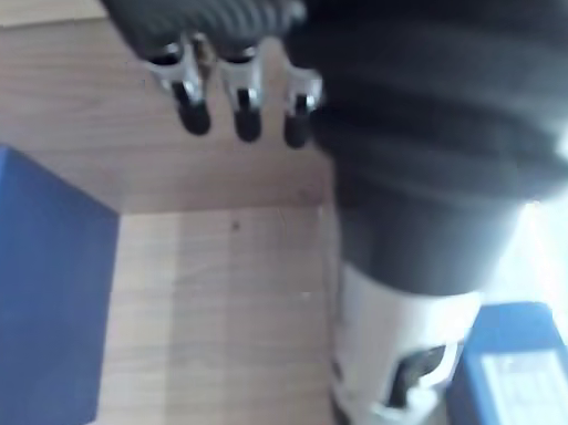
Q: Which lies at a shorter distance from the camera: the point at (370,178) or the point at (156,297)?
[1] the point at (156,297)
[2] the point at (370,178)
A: [2] the point at (370,178)
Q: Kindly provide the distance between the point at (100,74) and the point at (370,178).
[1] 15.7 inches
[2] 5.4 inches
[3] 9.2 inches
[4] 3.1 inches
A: [3] 9.2 inches
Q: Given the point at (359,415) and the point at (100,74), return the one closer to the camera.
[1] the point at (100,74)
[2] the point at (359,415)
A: [2] the point at (359,415)
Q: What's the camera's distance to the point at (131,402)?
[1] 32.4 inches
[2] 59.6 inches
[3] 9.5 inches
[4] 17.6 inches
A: [4] 17.6 inches
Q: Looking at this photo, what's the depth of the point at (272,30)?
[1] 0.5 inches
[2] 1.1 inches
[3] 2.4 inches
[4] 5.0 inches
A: [3] 2.4 inches
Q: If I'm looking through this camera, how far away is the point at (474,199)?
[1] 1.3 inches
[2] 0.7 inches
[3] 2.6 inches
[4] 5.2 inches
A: [3] 2.6 inches
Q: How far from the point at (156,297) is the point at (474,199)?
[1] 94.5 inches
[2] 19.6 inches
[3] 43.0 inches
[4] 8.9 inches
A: [2] 19.6 inches
